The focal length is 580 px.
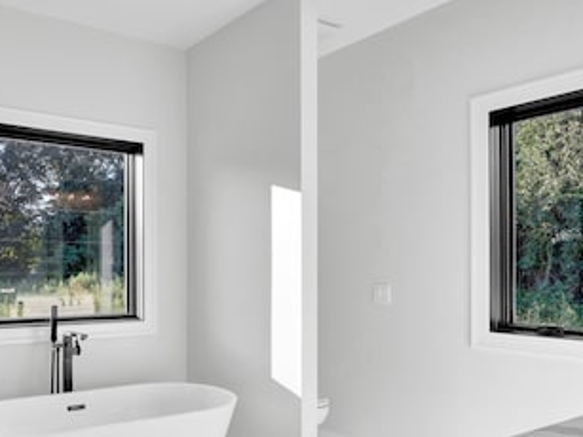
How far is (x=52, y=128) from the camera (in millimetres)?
3175

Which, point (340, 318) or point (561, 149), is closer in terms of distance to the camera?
point (561, 149)

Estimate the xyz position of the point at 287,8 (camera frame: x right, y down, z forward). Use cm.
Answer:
(-5, -105, 311)

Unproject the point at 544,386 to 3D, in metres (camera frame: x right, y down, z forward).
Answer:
(1.13, 0.79, 2.94)

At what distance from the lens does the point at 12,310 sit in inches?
119

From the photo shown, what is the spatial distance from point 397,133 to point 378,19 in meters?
0.64

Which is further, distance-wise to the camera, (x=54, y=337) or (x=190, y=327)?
(x=190, y=327)

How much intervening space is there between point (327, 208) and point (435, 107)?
91 centimetres

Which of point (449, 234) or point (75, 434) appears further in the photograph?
point (449, 234)

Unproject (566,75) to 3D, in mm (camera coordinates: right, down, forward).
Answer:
(1177, -620, 2972)

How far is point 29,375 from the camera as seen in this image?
9.73 feet

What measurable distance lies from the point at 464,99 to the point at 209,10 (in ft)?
4.67

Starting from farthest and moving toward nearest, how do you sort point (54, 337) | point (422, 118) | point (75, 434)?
point (422, 118), point (54, 337), point (75, 434)

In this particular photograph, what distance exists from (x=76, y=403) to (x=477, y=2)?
9.49ft

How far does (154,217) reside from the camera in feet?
11.7

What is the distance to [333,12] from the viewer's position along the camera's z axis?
341 centimetres

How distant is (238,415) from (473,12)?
245cm

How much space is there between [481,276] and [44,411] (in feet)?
7.63

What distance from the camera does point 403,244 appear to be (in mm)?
3524

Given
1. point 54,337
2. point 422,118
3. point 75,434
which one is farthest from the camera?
point 422,118

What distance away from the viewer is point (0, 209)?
120 inches

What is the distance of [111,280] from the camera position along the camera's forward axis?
349 centimetres

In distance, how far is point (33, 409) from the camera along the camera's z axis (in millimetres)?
2674
